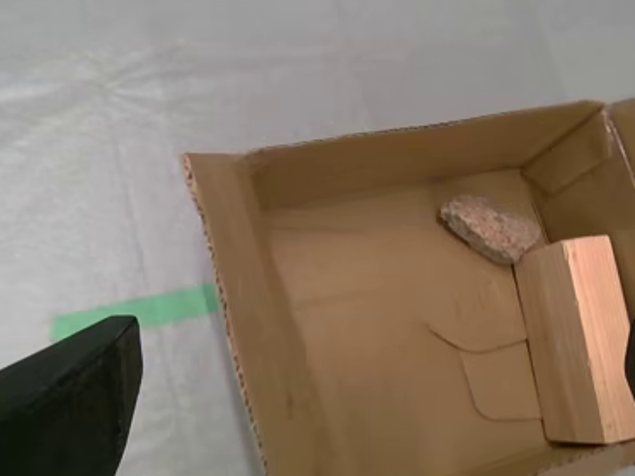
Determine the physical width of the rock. 1.3 inches
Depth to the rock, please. 17.7 inches
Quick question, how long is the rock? 2.5 inches
